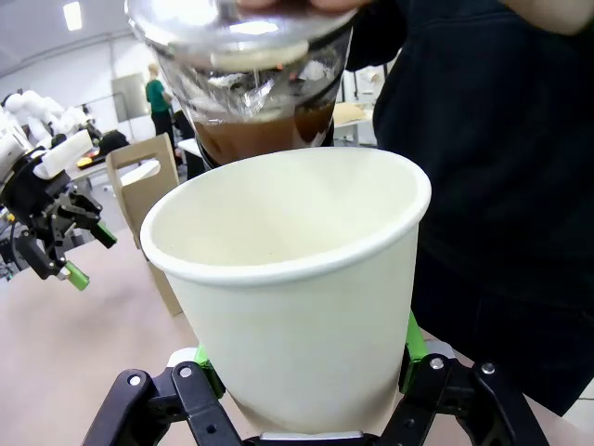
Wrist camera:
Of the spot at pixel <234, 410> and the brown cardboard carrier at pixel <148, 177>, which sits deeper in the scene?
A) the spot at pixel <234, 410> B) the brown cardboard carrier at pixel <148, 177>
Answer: B
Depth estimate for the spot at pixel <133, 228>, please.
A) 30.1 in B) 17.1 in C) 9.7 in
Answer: B
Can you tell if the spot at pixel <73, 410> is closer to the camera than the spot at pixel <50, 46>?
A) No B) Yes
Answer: B
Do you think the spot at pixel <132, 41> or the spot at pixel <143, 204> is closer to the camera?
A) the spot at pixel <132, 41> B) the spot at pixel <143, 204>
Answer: B
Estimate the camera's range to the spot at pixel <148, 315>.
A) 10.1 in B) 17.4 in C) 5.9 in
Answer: B
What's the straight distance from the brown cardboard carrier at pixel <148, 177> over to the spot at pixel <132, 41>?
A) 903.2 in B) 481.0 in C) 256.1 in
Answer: C
